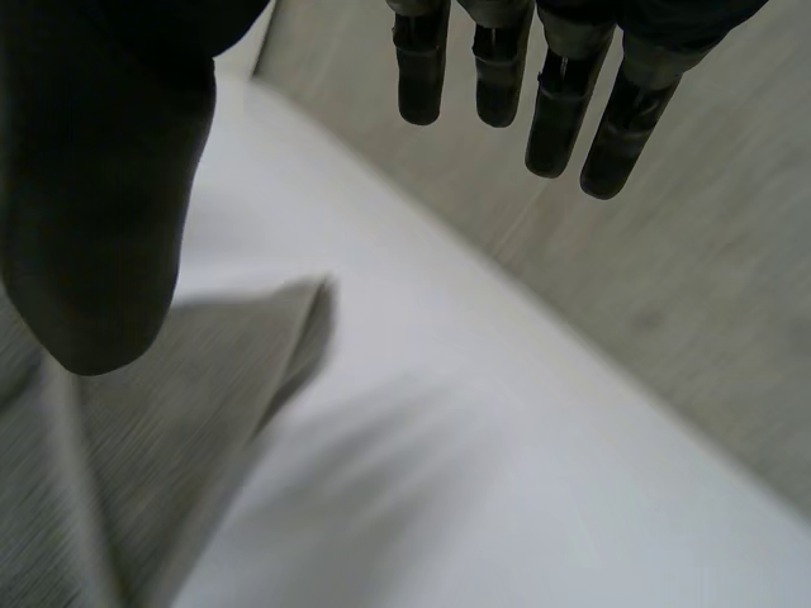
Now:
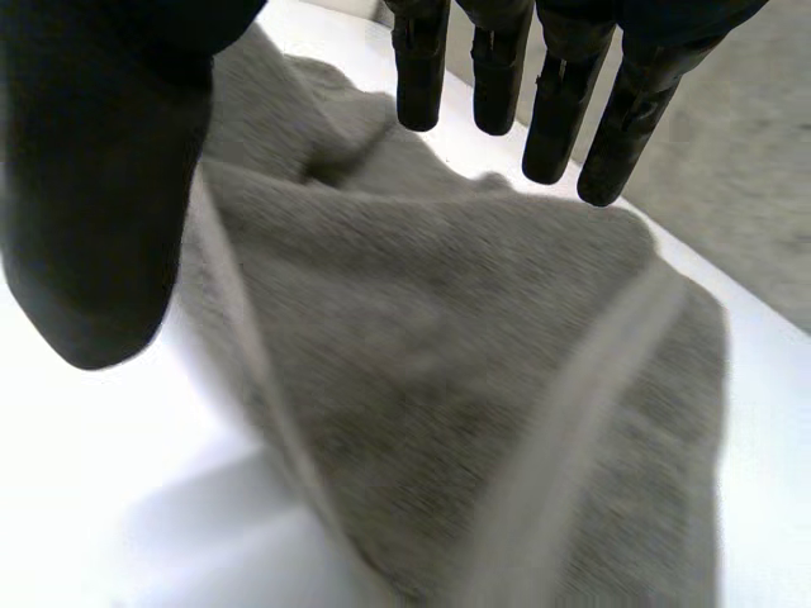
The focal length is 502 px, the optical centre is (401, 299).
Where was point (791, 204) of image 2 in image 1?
[638, 287]
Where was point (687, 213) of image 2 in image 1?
[553, 290]
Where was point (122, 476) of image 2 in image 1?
out of view
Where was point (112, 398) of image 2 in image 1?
out of view
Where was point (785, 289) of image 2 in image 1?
[638, 363]
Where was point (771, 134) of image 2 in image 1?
[618, 223]
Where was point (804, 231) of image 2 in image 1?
[650, 311]
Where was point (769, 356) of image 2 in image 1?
[625, 440]
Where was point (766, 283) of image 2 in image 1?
[622, 357]
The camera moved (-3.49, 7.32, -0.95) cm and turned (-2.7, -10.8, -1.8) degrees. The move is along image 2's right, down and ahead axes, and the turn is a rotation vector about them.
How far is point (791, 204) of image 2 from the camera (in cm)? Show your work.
In image 1: (638, 287)
Lens distortion: small
Corrected for the turn = (638, 287) rotated by (2.7, 10.8, 1.8) degrees = (768, 270)
Parallax in y = 270 − 204 = 66 px
Pixels from centre = 270 − 299 = -29 px
Depth = (focal length × move down − pixels from centre × move ahead) / parallax = (502 × 7.32 − (-29) × (-0.95)) / 66 = (3674.64 − 27.55) / 66 = 3647.09 / 66 = 55.3 cm
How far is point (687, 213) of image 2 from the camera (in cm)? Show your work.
In image 1: (553, 290)
Lens distortion: small
Corrected for the turn = (553, 290) rotated by (2.7, 10.8, 1.8) degrees = (665, 271)
Parallax in y = 271 − 213 = 58 px
Pixels from centre = 271 − 299 = -28 px
Depth = (focal length × move down − pixels from centre × move ahead) / parallax = (502 × 7.32 − (-28) × (-0.95)) / 58 = (3674.64 − 26.6) / 58 = 3648.04 / 58 = 62.9 cm
